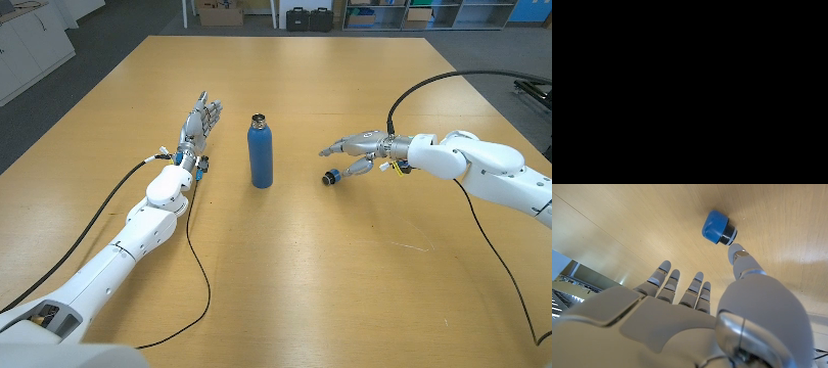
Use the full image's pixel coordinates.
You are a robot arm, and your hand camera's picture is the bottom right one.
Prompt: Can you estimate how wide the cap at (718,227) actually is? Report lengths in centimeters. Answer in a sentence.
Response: My estimate is 5.3 cm.

